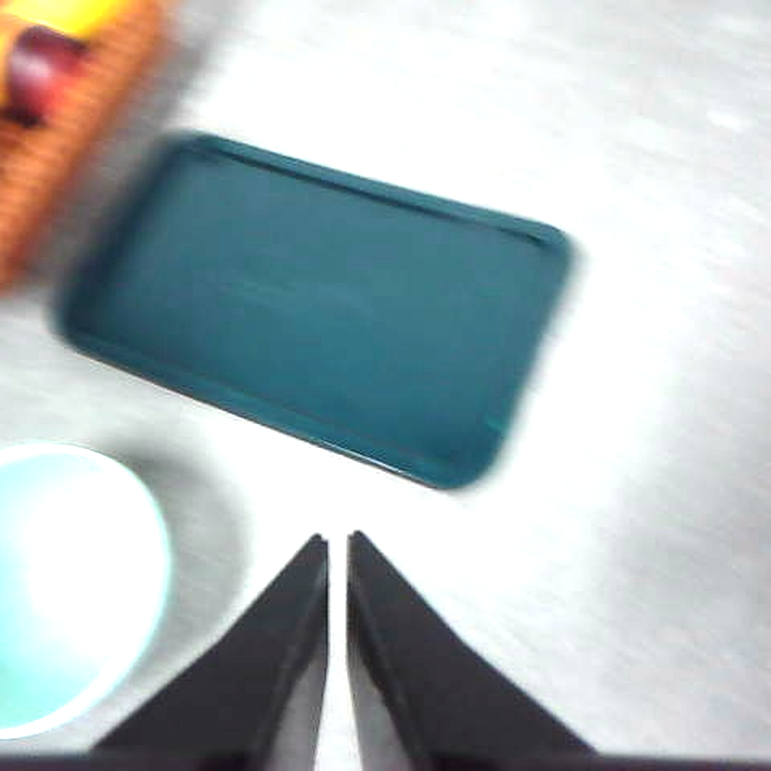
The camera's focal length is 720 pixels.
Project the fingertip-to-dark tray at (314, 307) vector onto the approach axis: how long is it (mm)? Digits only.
292
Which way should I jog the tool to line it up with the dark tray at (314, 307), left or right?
left
